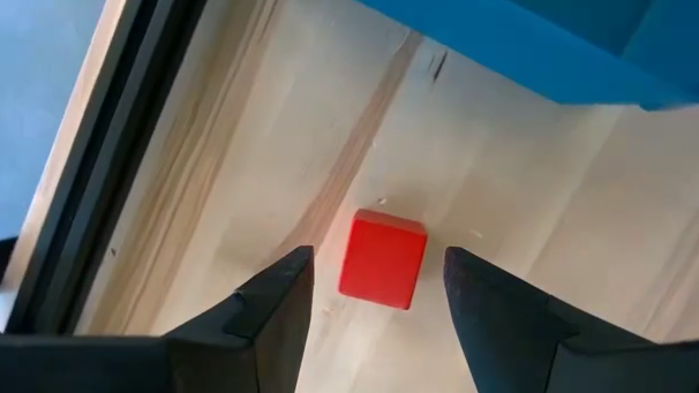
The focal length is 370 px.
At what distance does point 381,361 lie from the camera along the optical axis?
173mm

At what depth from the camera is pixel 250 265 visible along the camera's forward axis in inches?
6.91

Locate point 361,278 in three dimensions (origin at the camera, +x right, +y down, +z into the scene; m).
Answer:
(0.005, 0.031, 0.142)

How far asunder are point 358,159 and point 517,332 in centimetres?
10.9

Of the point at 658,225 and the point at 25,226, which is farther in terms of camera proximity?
the point at 25,226

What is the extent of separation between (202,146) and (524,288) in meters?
0.147

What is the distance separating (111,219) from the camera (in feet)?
0.587

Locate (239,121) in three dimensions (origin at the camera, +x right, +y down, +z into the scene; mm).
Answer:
(-50, -34, 170)

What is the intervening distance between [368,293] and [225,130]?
9.7cm

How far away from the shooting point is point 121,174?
0.568ft

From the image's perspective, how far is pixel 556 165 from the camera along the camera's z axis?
157 millimetres

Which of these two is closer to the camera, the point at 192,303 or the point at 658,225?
the point at 658,225

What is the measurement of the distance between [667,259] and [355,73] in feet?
0.507

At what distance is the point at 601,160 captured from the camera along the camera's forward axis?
15.5 centimetres

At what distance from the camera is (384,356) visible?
173 millimetres

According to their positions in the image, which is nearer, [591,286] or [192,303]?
[591,286]

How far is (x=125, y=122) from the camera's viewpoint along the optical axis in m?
0.164

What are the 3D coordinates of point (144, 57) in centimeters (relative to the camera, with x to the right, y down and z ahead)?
(-8.8, -6.0, 16.1)

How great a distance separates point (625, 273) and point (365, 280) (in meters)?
0.114

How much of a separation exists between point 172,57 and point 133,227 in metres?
0.083

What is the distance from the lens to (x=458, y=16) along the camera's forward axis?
117mm
